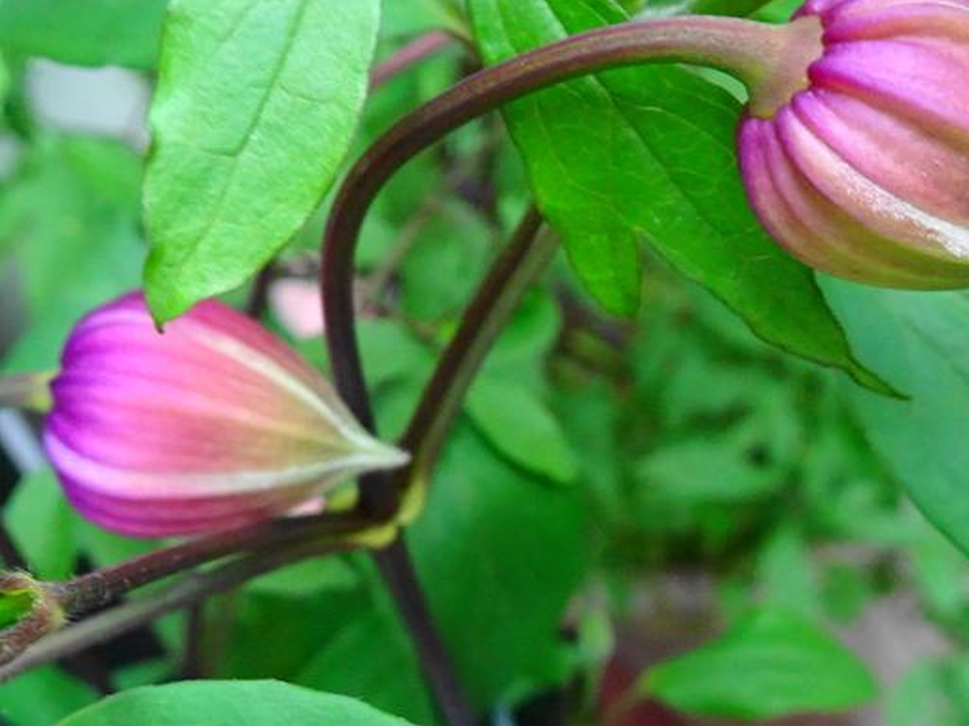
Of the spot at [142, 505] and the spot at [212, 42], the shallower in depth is the spot at [212, 42].
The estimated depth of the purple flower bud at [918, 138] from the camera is 113 mm.
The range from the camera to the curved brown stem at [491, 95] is 112 mm.
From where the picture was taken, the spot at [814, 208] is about 112 mm away.
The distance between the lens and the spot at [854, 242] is 112 mm.
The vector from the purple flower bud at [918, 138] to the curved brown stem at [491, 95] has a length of 26 mm.
